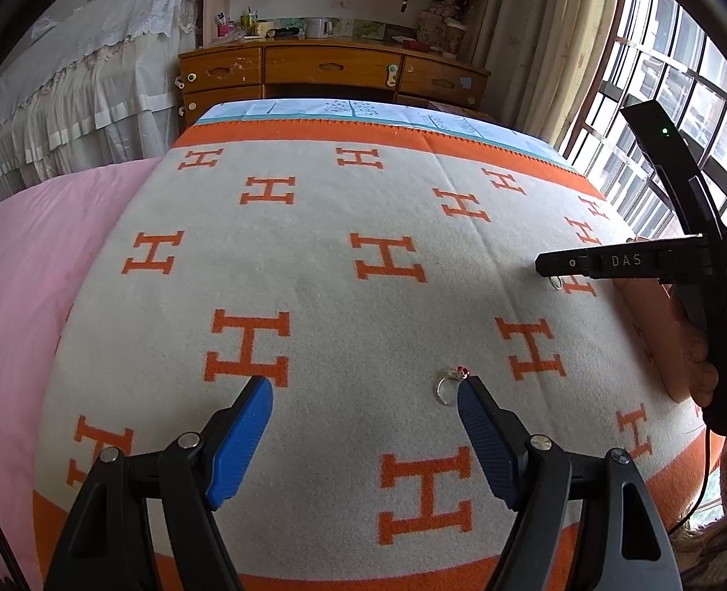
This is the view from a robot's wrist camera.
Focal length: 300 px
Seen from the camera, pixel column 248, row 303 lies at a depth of 16.8 cm.
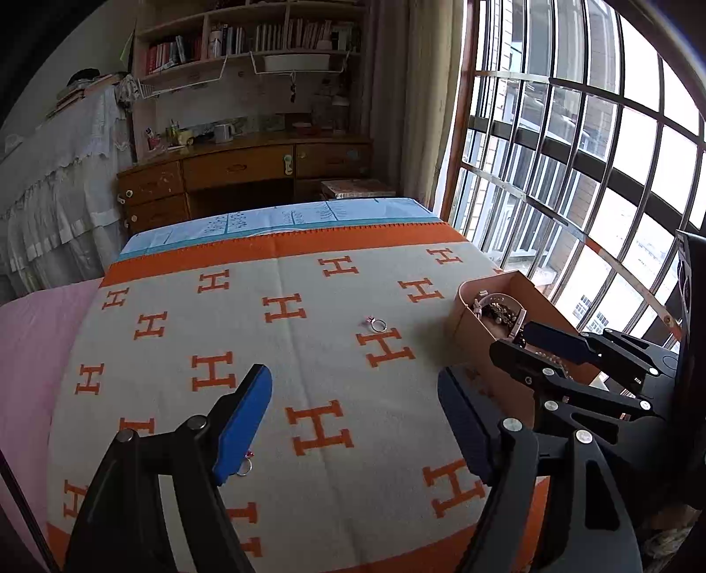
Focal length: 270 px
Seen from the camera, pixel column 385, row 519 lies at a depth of 14.5 cm.
